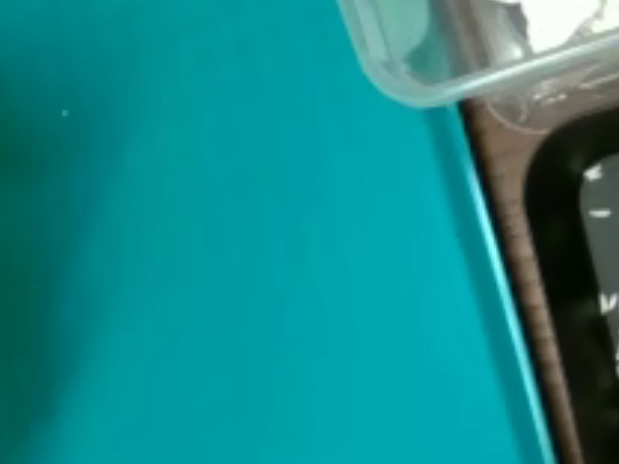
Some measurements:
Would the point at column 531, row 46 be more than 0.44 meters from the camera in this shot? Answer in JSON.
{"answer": false}
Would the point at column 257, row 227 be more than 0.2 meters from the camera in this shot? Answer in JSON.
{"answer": true}
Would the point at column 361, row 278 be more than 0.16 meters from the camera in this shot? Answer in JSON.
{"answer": true}
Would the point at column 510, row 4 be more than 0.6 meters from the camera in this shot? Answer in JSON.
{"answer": false}
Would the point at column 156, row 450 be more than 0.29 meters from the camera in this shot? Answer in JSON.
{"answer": true}
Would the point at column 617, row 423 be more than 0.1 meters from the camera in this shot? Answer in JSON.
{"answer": true}
